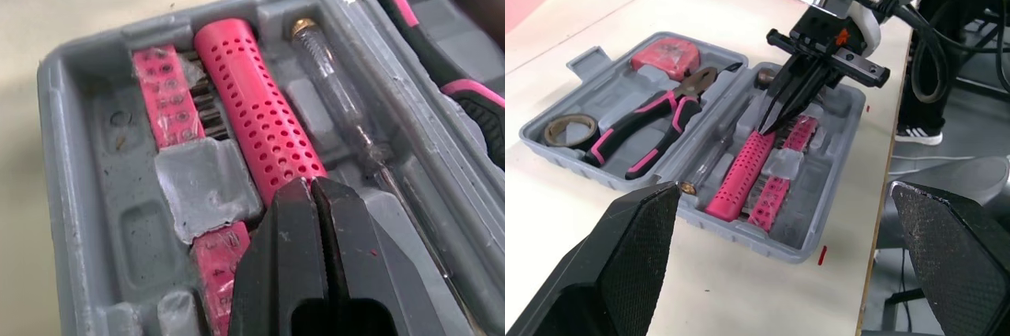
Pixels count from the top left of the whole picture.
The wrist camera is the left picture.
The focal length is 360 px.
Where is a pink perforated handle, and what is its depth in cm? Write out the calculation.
Pixel: (259, 123)
Opposite edges: (229, 120), (280, 93)
Apparent size = √((280 − 229)² + (120 − 93)²) = 58 px
True size ≈ 2.0 cm
Distance = focal length × true size / apparent size = 360 × 2.0 / 58 = 12.4 cm
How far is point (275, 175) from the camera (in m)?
0.11
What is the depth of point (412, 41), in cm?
14.0
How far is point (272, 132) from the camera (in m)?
0.12
